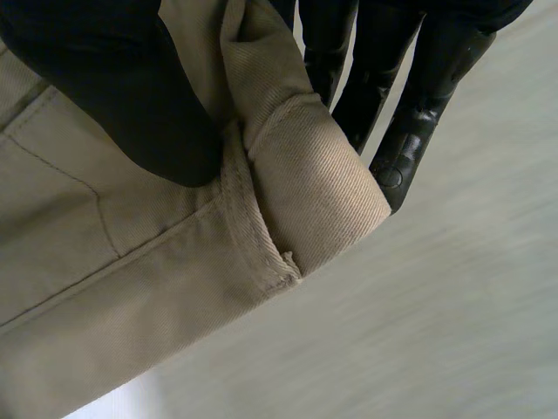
<question>So how far away from us is pixel (521, 371) in this picture?
A: 16.8 cm
B: 46.8 cm
C: 28.1 cm</question>
<answer>B</answer>
<question>From the camera, how far is pixel (553, 285)?
A: 47.7 cm
B: 68.8 cm</question>
<answer>A</answer>
<question>Tell me the distance from the viewpoint to pixel (549, 161).
A: 6.1 cm
B: 50.2 cm
C: 24.9 cm
D: 12.3 cm</question>
<answer>B</answer>
